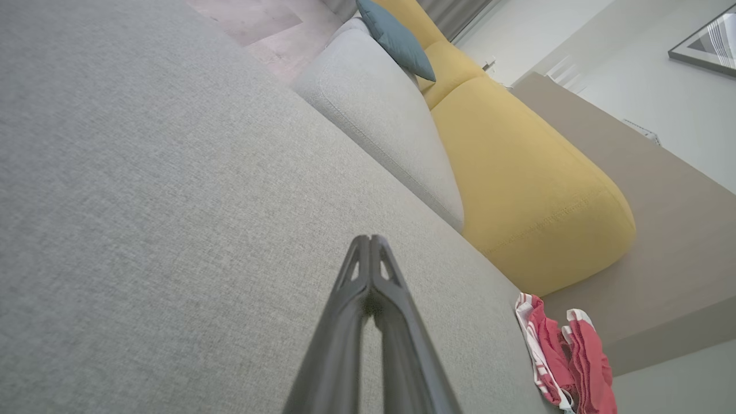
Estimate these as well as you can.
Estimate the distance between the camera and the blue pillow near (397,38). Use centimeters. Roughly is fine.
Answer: About 150 cm
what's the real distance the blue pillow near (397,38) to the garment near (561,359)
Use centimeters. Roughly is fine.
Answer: About 162 cm
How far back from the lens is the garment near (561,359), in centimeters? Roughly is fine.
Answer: About 41 cm
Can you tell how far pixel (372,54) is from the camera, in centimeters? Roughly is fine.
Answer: About 107 cm
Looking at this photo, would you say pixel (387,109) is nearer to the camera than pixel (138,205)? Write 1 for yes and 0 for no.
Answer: 0
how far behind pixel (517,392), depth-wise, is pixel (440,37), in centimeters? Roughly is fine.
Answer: About 216 cm
